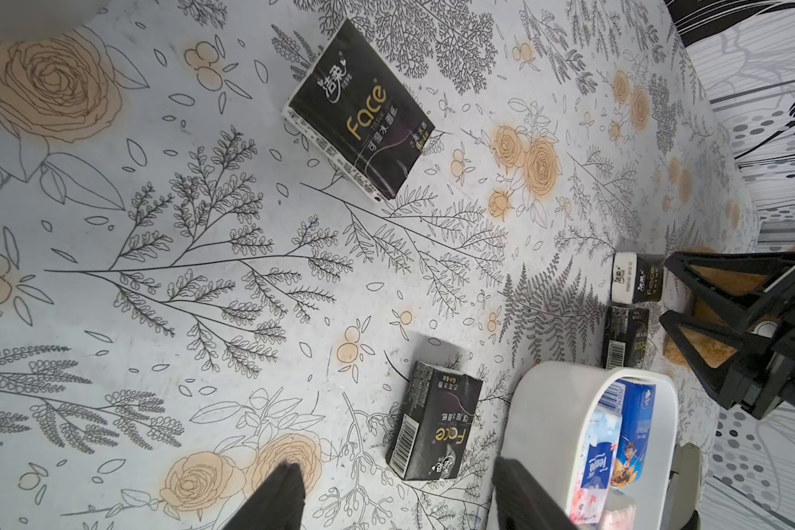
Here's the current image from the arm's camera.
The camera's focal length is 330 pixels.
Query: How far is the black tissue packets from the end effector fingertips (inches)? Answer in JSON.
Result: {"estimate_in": 5.6}
